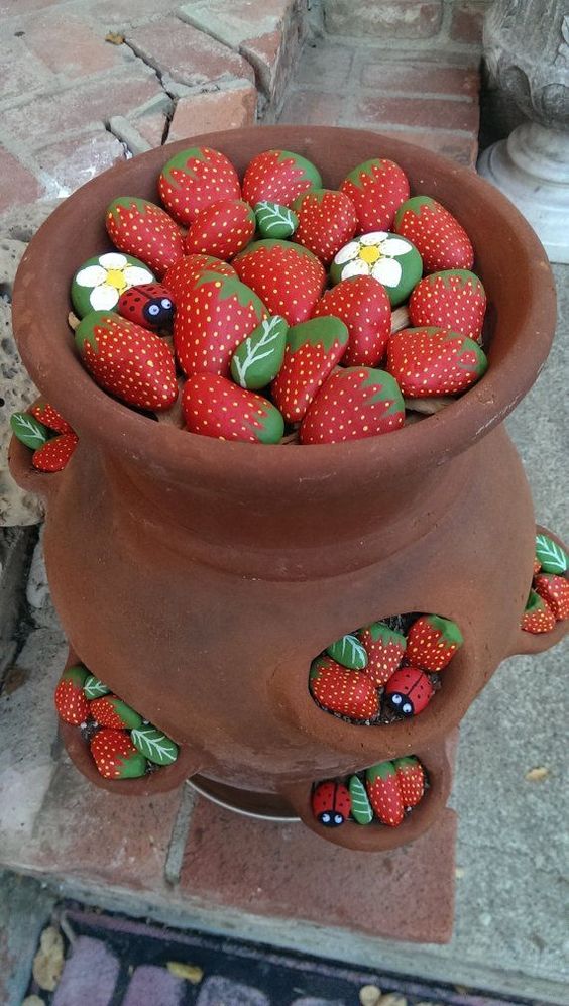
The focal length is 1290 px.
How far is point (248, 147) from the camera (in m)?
0.803
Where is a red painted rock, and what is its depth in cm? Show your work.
Location: (353, 407)
Edge pixels: (301, 427), (399, 389)
Size in the image = sqrt((399 - 301)^2 + (427 - 389)^2) = 105 px
True size ≈ 5.4 cm
Distance = focal length * true size / size in the image = 1290 * 5.4 / 105 = 66.3 cm
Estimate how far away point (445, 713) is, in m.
0.716
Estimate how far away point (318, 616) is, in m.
0.721
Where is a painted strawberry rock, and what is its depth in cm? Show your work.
Location: (214, 323)
Edge pixels: (187, 373), (237, 278)
Size in the image = sqrt((237 - 187)^2 + (373 - 278)^2) = 107 px
True size ≈ 5.7 cm
Distance = focal length * true size / size in the image = 1290 * 5.7 / 107 = 68.7 cm
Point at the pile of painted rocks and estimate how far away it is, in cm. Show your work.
Location: (282, 301)
Edge pixels: (73, 293), (484, 309)
Size in the image = sqrt((484 - 73)^2 + (309 - 293)^2) = 411 px
True size ≈ 22.8 cm
Distance = focal length * true size / size in the image = 1290 * 22.8 / 411 = 71.6 cm
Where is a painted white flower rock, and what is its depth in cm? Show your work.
Location: (380, 262)
Edge pixels: (337, 253), (422, 271)
Size in the image = sqrt((422 - 337)^2 + (271 - 253)^2) = 87 px
True size ≈ 5.0 cm
Distance = focal length * true size / size in the image = 1290 * 5.0 / 87 = 74.1 cm
